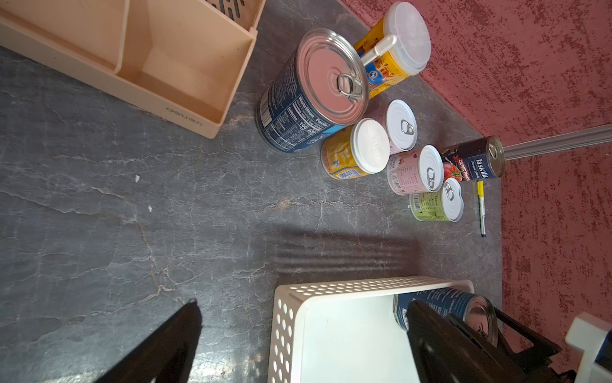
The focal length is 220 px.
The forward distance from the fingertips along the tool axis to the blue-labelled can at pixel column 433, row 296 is 15.6 centimeters.
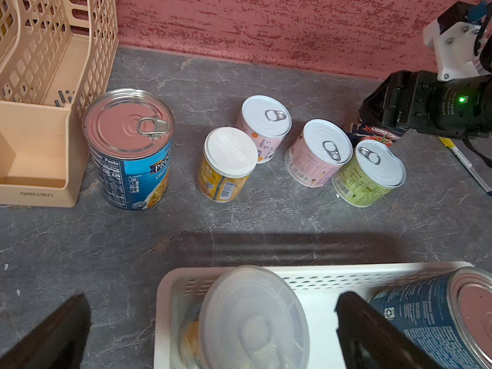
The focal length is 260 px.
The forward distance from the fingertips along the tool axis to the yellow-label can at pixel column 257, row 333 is 2.6 centimeters.
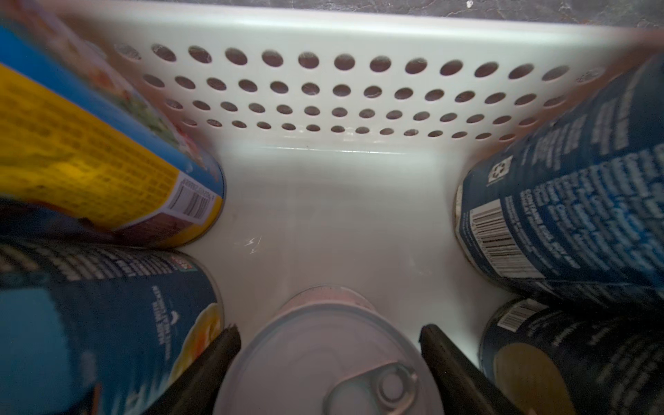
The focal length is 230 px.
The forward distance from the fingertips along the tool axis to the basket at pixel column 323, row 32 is 4.1 centimeters.
